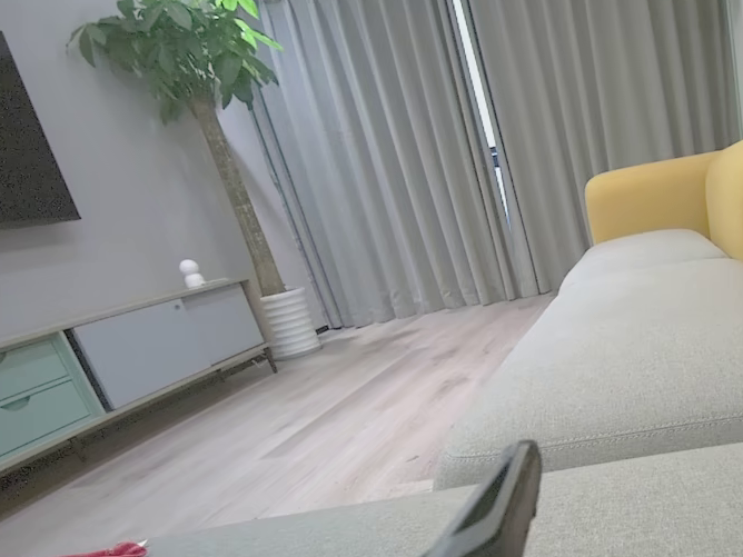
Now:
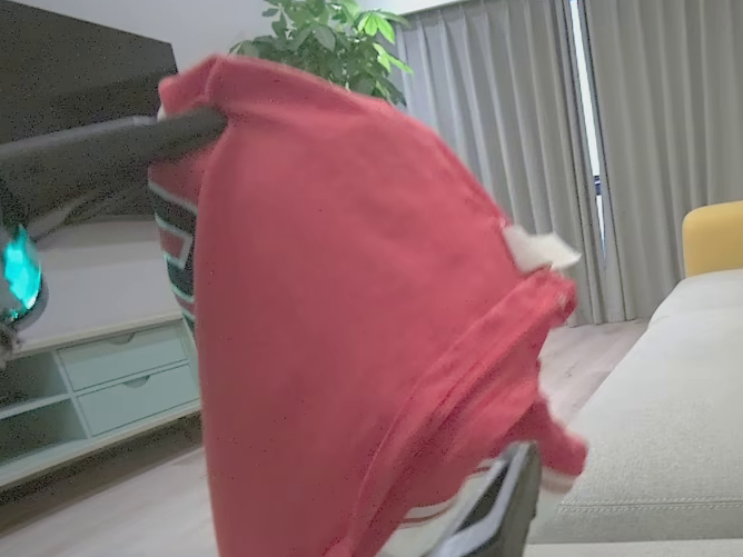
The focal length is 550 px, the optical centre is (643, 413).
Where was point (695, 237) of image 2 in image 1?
[599, 203]
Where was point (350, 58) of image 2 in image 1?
[211, 36]
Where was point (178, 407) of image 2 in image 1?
[67, 427]
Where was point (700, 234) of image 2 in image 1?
[603, 200]
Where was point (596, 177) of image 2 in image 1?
[492, 149]
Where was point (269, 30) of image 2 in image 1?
[115, 10]
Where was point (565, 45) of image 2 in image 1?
[444, 8]
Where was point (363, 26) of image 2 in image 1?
[221, 0]
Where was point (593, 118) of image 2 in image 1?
[482, 87]
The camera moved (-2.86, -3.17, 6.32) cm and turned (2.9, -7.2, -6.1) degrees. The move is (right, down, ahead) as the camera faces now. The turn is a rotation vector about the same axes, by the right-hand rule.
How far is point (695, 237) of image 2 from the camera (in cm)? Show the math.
Match in image 1: (599, 203)
Lens distortion: small
Without the rotation = (599, 203) rotated by (-2.9, 7.2, 6.1) degrees = (689, 234)
Disparity in x = 689 - 695 = -6 px, too small to triangulate
Estimated depth ~ 268.1 cm
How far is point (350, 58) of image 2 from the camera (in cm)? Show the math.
Match in image 1: (211, 36)
Lens distortion: too large to triangulate
Estimated depth ~ 272.6 cm
